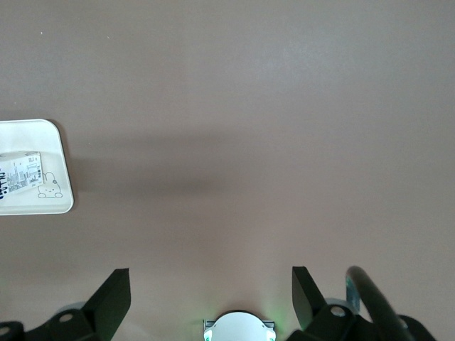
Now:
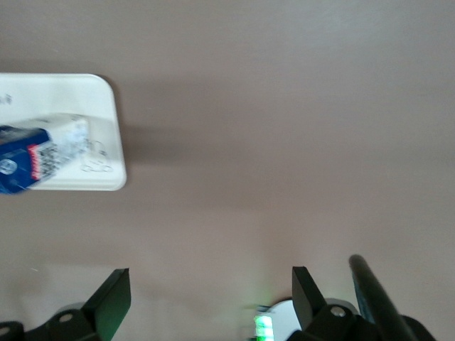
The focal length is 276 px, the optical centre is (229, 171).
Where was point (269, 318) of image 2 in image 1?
[211, 332]
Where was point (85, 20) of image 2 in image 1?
[37, 80]
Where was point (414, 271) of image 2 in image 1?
[339, 280]
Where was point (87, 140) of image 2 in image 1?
[38, 171]
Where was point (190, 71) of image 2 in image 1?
[118, 113]
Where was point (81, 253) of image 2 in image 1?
[39, 273]
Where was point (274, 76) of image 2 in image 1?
[183, 113]
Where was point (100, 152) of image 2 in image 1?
[52, 181]
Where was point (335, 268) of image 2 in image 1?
[267, 280]
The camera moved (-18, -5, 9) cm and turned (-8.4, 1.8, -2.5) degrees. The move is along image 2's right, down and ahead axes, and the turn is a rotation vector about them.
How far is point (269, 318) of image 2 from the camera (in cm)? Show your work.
Match in image 1: (211, 332)
Lens distortion: small
With the camera's turn undone = (211, 332) rotated by (8.4, -1.8, 2.5) degrees = (198, 281)
Shift in x = 198 - 269 = -71 px
Pixels from centre = 198 - 229 = -31 px
Depth = (focal length * move right - pixels from centre * move ahead) / shift = (276 * (-18) - (-31) * 9) / (-71) = (-4968 - (-279)) / (-71) = -4689 / (-71) = 66.0 cm
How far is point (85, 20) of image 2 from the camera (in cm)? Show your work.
Match in image 1: (37, 80)
Lens distortion: small
With the camera's turn undone = (37, 80) rotated by (8.4, -1.8, 2.5) degrees = (16, 20)
Shift in x = 16 - 85 = -69 px
Pixels from centre = 16 - 229 = -213 px
Depth = (focal length * move right - pixels from centre * move ahead) / shift = (276 * (-18) - (-213) * 9) / (-69) = (-4968 - (-1917)) / (-69) = -3051 / (-69) = 44.2 cm
